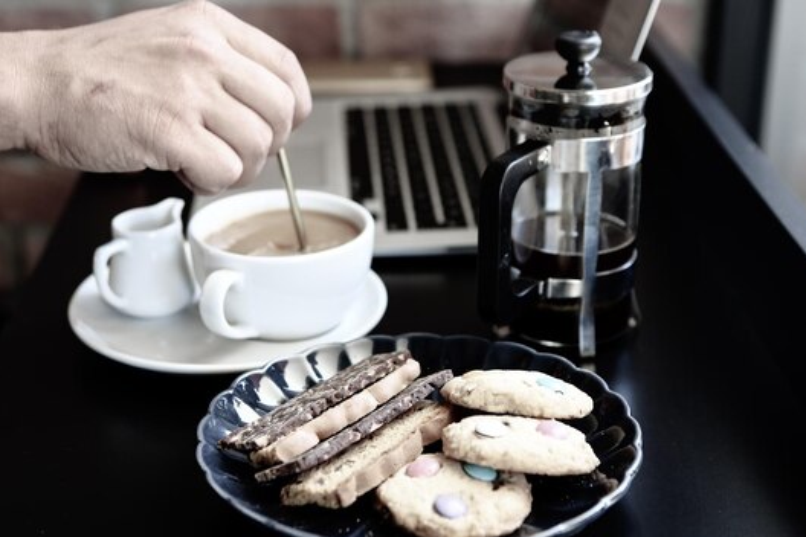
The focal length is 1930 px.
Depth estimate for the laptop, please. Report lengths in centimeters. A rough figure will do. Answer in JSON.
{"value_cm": 136}
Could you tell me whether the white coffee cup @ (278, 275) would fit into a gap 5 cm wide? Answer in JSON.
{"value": false}
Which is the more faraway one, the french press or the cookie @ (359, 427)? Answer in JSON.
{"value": "french press"}
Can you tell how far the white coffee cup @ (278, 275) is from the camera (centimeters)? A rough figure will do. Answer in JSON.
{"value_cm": 107}
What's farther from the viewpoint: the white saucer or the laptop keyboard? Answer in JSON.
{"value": "laptop keyboard"}
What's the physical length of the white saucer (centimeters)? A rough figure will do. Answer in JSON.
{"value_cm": 17}
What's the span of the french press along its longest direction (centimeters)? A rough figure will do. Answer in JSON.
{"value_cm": 18}
